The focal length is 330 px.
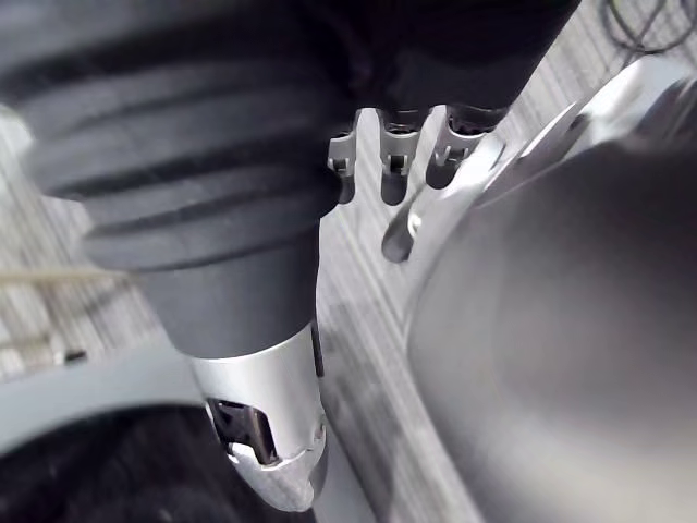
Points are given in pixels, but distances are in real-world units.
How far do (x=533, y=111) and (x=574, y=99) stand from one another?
5.7 centimetres

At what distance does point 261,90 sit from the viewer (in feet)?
0.147

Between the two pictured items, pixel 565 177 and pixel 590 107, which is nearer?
pixel 565 177

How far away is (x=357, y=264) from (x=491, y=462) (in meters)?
0.483

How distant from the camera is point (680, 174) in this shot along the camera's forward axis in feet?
0.349

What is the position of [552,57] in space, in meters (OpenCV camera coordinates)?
(0.321, -0.325, 0.494)

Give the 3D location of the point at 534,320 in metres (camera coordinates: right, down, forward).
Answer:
(0.082, 0.020, 0.139)

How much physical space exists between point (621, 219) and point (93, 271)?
2.502ft

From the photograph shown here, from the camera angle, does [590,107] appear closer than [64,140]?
No

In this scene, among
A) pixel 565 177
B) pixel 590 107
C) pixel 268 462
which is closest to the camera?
pixel 268 462

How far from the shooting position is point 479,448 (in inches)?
5.83

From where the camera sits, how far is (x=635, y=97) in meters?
0.171

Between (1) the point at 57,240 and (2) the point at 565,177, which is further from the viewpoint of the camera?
(1) the point at 57,240

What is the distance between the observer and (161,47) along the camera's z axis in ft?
0.122

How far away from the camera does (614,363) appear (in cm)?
10.9

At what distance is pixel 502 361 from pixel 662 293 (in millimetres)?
63

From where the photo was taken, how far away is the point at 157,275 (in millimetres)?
53

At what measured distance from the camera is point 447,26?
0.058 meters

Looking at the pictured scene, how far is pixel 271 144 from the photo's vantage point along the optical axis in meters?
0.049

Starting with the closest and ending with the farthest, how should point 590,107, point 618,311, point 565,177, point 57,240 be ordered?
1. point 618,311
2. point 565,177
3. point 590,107
4. point 57,240

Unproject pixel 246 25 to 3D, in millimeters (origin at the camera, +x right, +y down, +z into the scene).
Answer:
(-11, -30, 40)

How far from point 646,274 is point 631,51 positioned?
57.5cm

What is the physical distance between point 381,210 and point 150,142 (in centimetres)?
56.3
